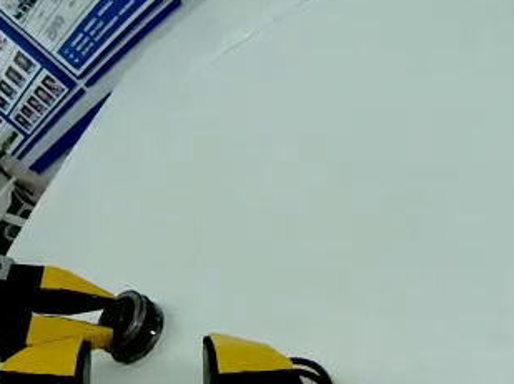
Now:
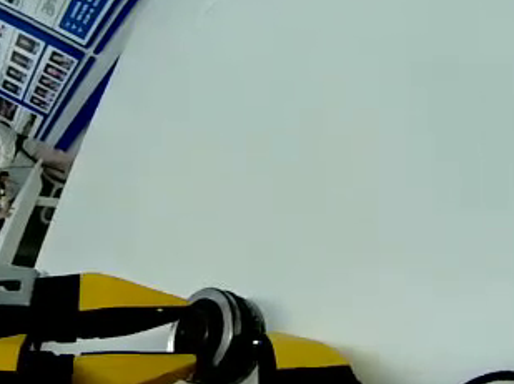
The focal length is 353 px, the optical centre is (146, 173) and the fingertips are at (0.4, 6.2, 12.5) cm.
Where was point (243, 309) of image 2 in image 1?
[149, 309]
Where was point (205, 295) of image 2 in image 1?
[127, 294]
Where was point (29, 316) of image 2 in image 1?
[4, 287]
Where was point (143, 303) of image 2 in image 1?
[85, 290]
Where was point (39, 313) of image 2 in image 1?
[11, 286]
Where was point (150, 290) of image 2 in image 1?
[90, 284]
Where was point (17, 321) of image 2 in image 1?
out of view
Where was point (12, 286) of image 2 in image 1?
out of view
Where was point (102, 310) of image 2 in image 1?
[56, 289]
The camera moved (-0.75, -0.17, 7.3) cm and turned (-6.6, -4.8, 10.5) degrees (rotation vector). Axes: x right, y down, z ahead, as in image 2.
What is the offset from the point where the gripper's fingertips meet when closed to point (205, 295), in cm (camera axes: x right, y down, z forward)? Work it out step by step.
Match in image 1: (127, 294)
Lens distortion: small
With the camera's turn undone = (127, 294) rotated by (6.6, 4.8, -10.5) degrees = (175, 249)
Parallax in y = 249 - 295 = -46 px
Pixels from centre = 249 - 173 = 76 px
Depth = (focal length * move down - pixels from centre * move ahead) / parallax = (353 * (-0.17) - 76 * 7.3) / (-46) = (-60.01 - 554.8) / (-46) = -614.81 / (-46) = 13.4 cm
Right of the camera ~ 2.4 cm
Down from the camera ~ 4.8 cm
Offset = (right, down, depth) - fingertips = (2.4, 4.8, 13.4) - (0.4, 6.2, 12.5) = (2.0, -1.4, 0.9) cm
Would the fingertips close on that exact spot? maybe
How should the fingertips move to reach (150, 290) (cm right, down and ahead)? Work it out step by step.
Match in image 1: (90, 284)
Lens distortion: too large to triangulate
Depth by eye ~ 14.9 cm
Right of the camera ~ 0.2 cm
Down from the camera ~ 5.1 cm
Offset = (right, down, depth) - fingertips = (0.2, 5.1, 14.9) - (0.4, 6.2, 12.5) = (-0.2, -1.1, 2.4) cm
Would the fingertips close on that exact spot? no
